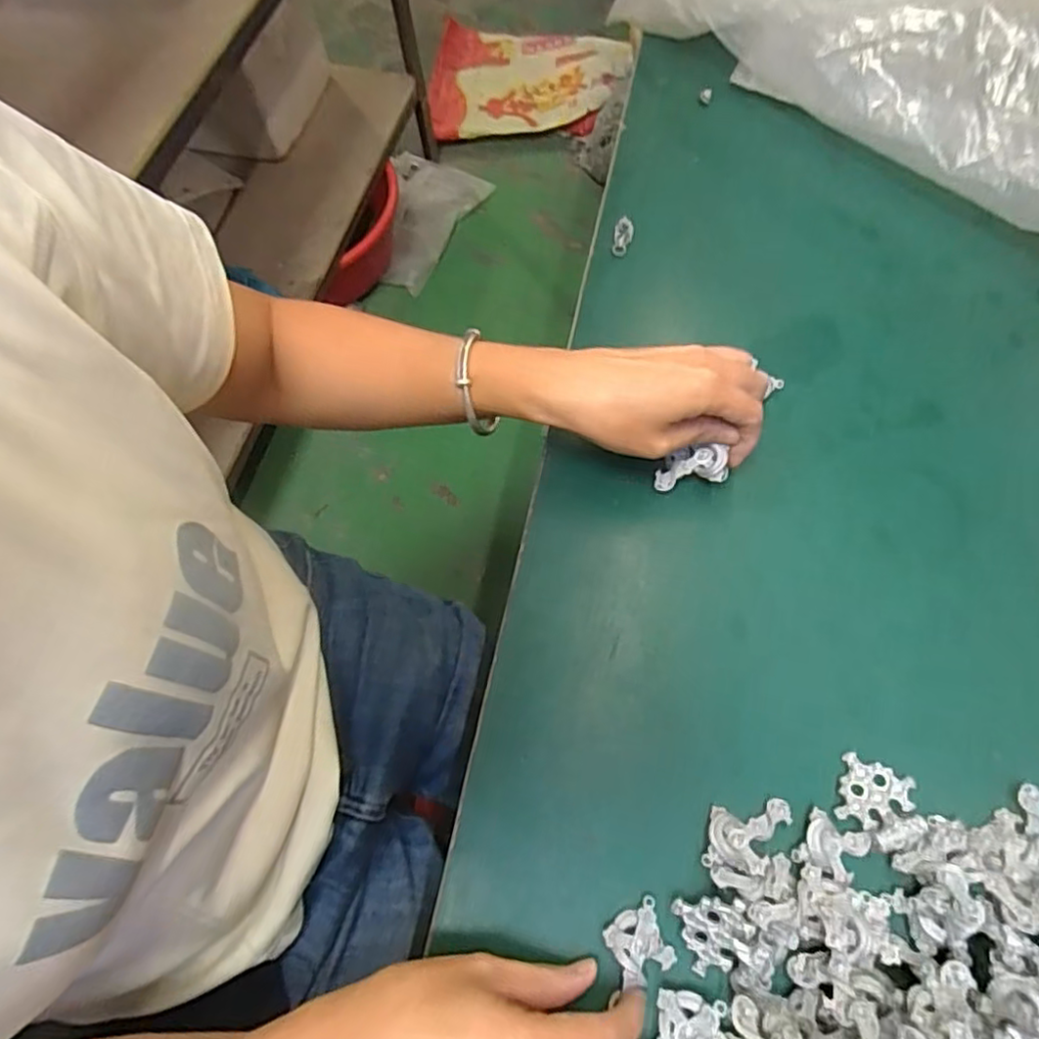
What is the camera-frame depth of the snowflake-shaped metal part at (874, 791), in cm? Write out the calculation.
Edges: (833, 809), (915, 809)
Physical size across the line of sight ≈ 4.1 cm
Size in the image = 915 - 833 = 82 px
Focal length ≈ 640 px
Depth = focal length · physical size / size in the image = 640 · 4.1 / 82 = 32.0 cm
